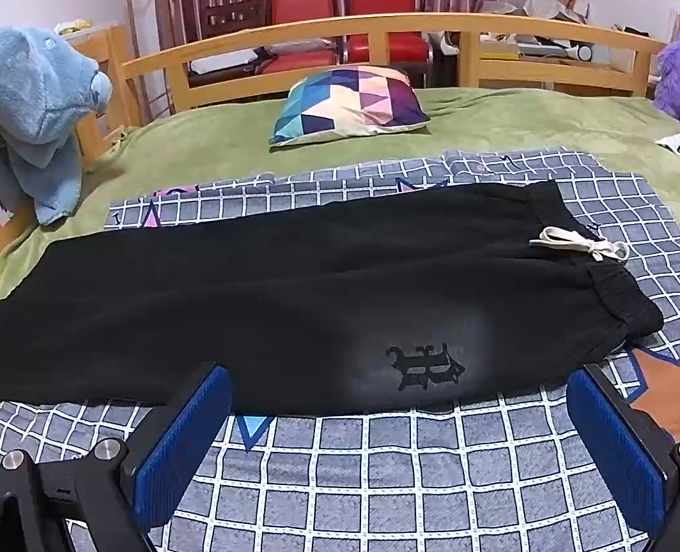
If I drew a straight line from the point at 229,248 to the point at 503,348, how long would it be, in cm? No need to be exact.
39
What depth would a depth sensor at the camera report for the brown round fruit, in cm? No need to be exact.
brown round fruit not visible
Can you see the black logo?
yes
